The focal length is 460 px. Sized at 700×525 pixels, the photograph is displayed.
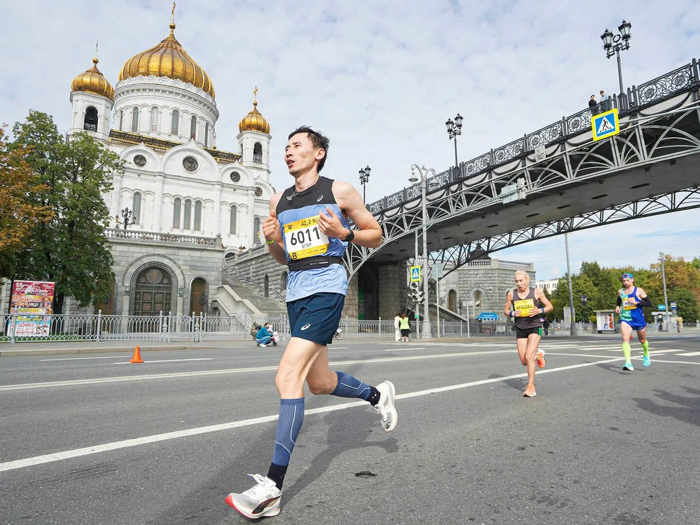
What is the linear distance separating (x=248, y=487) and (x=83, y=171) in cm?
2644

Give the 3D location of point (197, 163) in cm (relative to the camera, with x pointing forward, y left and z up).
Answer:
(5613, 1836, 1197)

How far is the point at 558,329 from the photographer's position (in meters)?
54.1

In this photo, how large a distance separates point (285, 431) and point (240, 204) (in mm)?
57649

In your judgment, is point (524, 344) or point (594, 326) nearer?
point (524, 344)

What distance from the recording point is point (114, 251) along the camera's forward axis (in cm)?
3183

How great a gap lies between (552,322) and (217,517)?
6147cm

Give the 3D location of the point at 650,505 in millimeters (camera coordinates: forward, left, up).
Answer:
(2409, -1573, -1271)

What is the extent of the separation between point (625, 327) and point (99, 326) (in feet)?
60.3

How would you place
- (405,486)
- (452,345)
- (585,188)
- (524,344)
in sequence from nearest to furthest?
(405,486) < (524,344) < (452,345) < (585,188)

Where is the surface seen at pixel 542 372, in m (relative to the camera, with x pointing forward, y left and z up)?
(8.18, -3.42, -1.95)

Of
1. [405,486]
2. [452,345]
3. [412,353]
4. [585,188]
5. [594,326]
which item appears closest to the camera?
[405,486]

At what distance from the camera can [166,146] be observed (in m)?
56.3

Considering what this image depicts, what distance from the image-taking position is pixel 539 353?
6356 millimetres

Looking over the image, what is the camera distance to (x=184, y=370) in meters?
8.27

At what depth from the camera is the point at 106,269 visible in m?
24.6

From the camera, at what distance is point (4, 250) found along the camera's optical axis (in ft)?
59.4

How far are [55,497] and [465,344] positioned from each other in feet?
59.7

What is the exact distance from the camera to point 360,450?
130 inches

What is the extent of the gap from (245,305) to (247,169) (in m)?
36.5

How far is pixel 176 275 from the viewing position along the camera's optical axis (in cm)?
3361

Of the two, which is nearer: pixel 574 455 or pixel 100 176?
pixel 574 455
